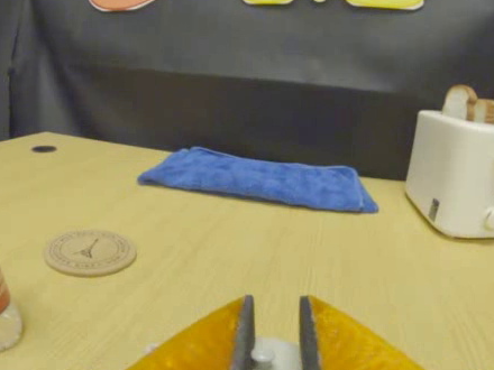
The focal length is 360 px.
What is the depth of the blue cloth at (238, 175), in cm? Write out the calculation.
Physical span: about 34.7 cm
Edge pixels: (157, 165), (366, 192)
Apparent span = sqrt((366 - 157)^2 + (192 - 165)^2) = 211 px
Distance = focal length * physical span / apparent span = 360 * 34.7 / 211 = 59.2 cm
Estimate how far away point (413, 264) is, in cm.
34.5
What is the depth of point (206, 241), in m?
0.37
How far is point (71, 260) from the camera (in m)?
0.27
